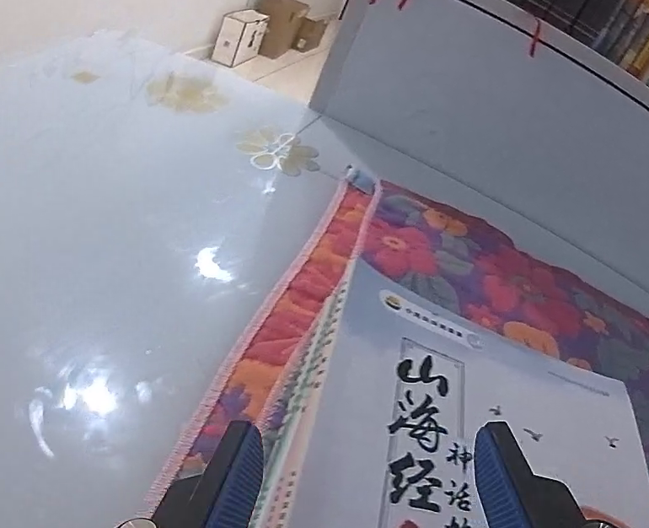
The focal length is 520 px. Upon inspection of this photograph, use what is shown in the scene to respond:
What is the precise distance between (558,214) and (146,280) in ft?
1.364

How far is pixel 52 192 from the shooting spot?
0.985ft

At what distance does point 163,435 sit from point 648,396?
34.1cm

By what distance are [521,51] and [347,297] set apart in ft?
1.151

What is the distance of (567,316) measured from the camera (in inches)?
14.53

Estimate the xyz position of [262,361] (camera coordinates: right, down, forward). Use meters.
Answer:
(-0.031, 0.047, 0.250)

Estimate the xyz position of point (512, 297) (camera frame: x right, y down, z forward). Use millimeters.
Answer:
(136, 23, 356)

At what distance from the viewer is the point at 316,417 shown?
0.530 feet

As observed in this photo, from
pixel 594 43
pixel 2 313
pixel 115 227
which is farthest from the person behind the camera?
pixel 594 43

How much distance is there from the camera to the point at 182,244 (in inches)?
11.98

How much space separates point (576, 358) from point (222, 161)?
0.989ft

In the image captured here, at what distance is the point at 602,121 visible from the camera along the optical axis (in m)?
0.438

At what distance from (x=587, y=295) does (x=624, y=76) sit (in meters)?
0.214

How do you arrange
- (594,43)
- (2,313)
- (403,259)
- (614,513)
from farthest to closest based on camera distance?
(594,43)
(403,259)
(2,313)
(614,513)

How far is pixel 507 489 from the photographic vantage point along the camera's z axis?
0.287ft

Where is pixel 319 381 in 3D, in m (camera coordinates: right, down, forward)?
(-0.002, 0.041, 0.176)

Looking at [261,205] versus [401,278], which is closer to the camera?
[401,278]

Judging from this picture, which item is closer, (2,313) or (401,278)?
(2,313)

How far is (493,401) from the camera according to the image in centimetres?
20.3

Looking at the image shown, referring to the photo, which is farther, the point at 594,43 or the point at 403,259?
the point at 594,43

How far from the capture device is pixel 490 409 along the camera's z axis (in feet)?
0.654

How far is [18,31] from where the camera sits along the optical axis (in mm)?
1259

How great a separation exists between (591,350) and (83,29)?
183.5 cm
